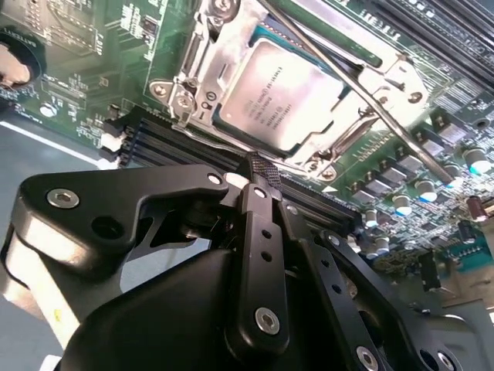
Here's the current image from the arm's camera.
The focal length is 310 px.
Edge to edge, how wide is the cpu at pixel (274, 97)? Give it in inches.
1.7 inches
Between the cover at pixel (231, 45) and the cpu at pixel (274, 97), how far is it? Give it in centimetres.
2.6 centimetres
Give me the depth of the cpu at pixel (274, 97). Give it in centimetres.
12.5 centimetres
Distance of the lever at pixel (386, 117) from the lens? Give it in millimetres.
121 millimetres
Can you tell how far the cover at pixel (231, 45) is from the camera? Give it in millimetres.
112 millimetres
